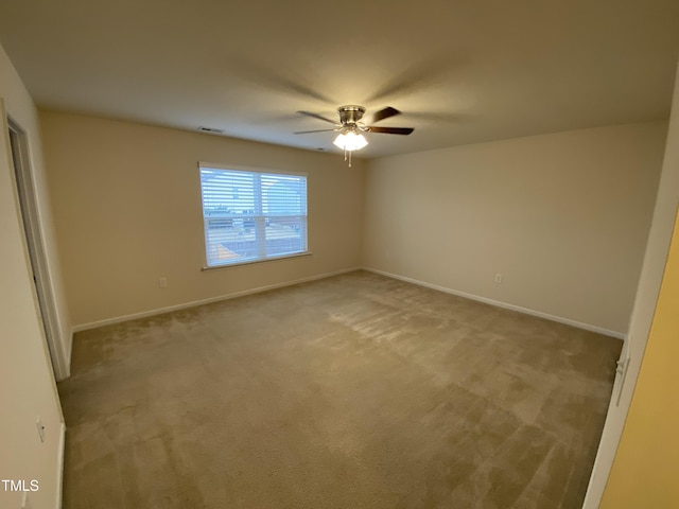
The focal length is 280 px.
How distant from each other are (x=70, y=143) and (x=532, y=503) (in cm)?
467

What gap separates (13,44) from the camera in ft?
5.04

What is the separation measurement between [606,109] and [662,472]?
9.89 ft

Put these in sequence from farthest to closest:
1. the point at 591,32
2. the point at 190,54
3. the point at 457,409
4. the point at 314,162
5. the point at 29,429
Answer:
the point at 314,162, the point at 457,409, the point at 190,54, the point at 591,32, the point at 29,429

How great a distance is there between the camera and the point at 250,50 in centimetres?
161

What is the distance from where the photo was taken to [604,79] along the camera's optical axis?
187 cm

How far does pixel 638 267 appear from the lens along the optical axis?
2980mm

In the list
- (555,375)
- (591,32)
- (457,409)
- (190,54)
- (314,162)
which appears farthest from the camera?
(314,162)

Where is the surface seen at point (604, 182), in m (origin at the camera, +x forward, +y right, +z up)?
(3.07, 2.93, 0.79)

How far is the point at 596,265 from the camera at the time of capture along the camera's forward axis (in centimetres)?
322

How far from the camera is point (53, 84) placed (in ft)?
6.82

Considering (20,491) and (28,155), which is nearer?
(20,491)

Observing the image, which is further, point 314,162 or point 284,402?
point 314,162

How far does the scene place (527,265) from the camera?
3721 mm

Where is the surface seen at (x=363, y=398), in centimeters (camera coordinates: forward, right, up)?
(213, 18, -111)

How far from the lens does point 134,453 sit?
164 cm

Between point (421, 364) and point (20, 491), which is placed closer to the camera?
point (20, 491)

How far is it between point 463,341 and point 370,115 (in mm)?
2524

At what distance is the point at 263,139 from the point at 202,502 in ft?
12.6

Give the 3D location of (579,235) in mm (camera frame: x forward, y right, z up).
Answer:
(3287, 2845, 220)

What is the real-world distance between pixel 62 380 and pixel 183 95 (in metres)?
2.54

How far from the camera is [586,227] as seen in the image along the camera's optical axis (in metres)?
3.23

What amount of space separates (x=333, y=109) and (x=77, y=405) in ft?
10.2
